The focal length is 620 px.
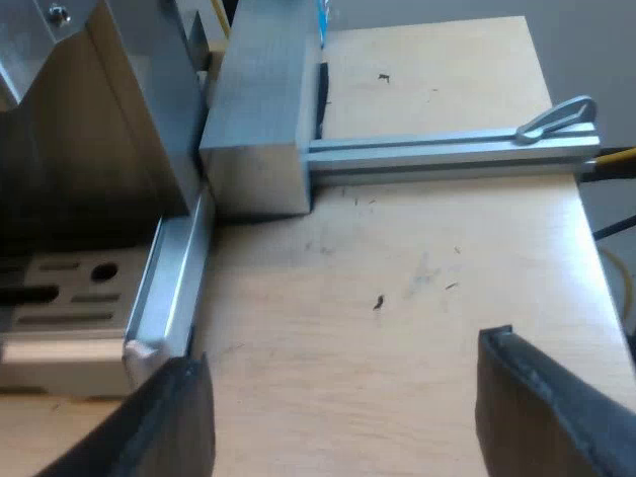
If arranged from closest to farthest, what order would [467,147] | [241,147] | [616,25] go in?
[241,147] → [467,147] → [616,25]

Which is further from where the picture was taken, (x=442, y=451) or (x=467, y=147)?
(x=467, y=147)

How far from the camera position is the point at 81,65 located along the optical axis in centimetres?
39.0

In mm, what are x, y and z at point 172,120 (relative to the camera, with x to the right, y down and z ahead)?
(-106, -86, 456)

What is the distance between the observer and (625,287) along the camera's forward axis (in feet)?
4.192

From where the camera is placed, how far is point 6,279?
0.440 m

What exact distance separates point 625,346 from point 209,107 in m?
0.376

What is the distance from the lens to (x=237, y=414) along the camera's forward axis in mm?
410

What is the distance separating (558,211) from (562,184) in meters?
0.032

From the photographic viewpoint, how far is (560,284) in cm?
45.0

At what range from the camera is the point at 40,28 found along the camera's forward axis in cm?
29.9

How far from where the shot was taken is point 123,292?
0.419 m

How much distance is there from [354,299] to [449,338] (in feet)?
0.249

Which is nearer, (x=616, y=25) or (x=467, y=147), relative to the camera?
(x=467, y=147)

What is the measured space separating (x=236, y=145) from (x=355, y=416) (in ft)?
0.730

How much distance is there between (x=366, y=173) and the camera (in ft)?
1.775

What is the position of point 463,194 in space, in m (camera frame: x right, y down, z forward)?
(0.123, -0.037, 0.524)

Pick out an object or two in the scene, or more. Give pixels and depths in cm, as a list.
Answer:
- aluminium rail [448,152]: 51.7 cm
